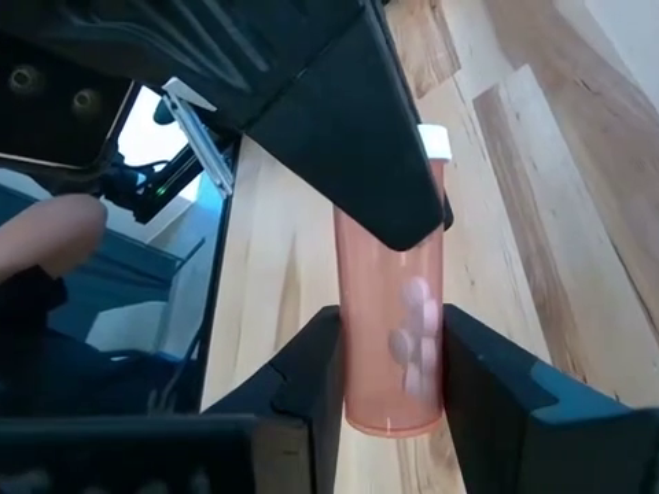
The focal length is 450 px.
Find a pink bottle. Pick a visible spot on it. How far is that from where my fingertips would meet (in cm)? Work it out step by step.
Where the fingertips would meet: at (394, 323), depth ≈ 10.9 cm
Pink bottle: at (389, 279), depth ≈ 9.2 cm
Ahead = object depth - fingertip depth = 9.2 - 10.9 = -1.7 cm
Right of the fingertips ≈ -0.3 cm
Down from the fingertips ≈ -1.2 cm
Straight-line distance = √(ahead² + right² + down²) = √((-1.7)² + (-0.3)² + (-1.2)²) = 2.1 cm
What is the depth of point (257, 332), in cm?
39.2
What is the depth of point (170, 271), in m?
2.695
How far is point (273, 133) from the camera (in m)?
0.084
